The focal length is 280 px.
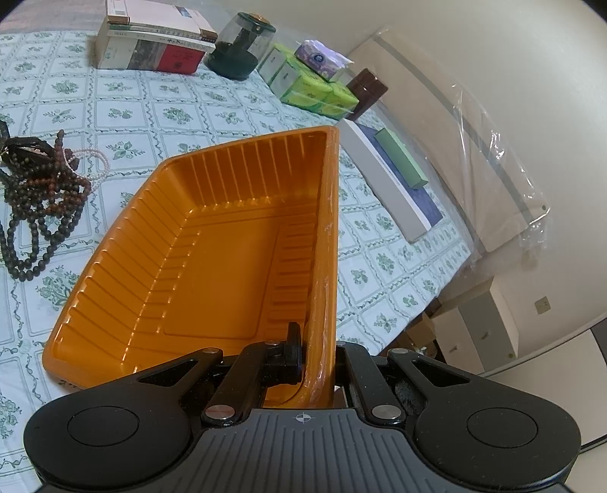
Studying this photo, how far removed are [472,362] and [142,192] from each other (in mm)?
1530

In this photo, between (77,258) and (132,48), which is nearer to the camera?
(77,258)

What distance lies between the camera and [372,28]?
1367mm

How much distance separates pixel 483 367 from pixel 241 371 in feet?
5.02

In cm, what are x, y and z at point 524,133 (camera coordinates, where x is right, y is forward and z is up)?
(118.0, 105.1, 69.4)

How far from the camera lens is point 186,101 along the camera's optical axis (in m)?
0.40

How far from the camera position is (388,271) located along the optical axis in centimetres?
51.1

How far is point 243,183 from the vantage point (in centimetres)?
26.5

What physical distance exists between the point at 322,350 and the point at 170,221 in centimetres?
21.7

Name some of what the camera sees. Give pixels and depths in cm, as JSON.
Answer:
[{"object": "orange ribbed plastic tray", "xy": [212, 242], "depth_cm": 24.4}]

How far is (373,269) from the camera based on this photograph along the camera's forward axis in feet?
1.58

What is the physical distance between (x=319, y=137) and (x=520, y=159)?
148.4 centimetres

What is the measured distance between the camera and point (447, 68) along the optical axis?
1.22 meters

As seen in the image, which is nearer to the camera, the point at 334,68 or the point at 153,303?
the point at 153,303

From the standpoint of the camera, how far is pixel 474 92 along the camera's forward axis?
3.822 ft

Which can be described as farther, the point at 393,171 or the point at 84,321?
the point at 393,171

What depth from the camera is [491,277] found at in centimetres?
132.7

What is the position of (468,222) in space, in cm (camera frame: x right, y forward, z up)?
(87.0, 131.2, 21.3)
